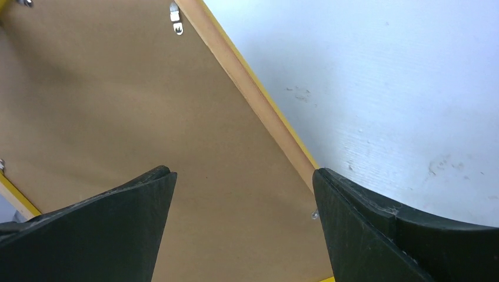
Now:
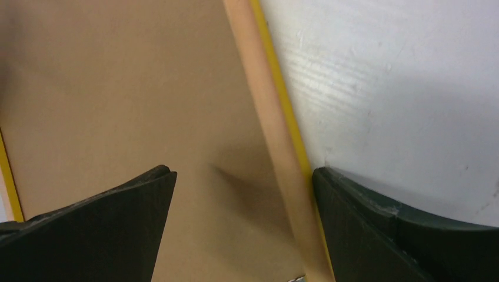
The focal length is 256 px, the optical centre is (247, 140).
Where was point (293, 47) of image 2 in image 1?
[331, 116]
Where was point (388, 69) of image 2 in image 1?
[376, 123]
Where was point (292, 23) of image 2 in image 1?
[330, 105]
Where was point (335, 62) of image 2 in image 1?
[351, 121]
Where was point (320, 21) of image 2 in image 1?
[343, 104]
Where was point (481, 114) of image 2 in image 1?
[417, 140]
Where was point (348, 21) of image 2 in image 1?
[356, 104]
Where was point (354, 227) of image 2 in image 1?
on the gripper
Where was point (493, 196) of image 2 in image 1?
[430, 176]
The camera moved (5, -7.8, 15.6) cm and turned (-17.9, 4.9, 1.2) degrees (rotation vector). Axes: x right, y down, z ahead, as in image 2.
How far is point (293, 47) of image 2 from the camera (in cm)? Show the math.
Match in image 1: (331, 116)
Lens distortion: small
Corrected for the turn = (331, 116) rotated by (17.9, -4.9, -1.2) degrees = (312, 30)
Disparity in x = 312 - 293 = 19 px
Pixels from centre = 312 - 247 = 65 px
Depth = (focal length * move right - pixels from centre * move ahead) / disparity = (256 * 5 - 65 * 15.6) / 19 = (1280 - 1014) / 19 = 266 / 19 = 14.0 cm
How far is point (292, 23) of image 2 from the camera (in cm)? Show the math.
Match in image 1: (330, 105)
Lens distortion: small
Corrected for the turn = (330, 105) rotated by (17.9, -4.9, -1.2) degrees = (311, 17)
Disparity in x = 311 - 292 = 19 px
Pixels from centre = 311 - 247 = 64 px
Depth = (focal length * move right - pixels from centre * move ahead) / disparity = (256 * 5 - 64 * 15.6) / 19 = (1280 - 998.4) / 19 = 281.6 / 19 = 14.8 cm
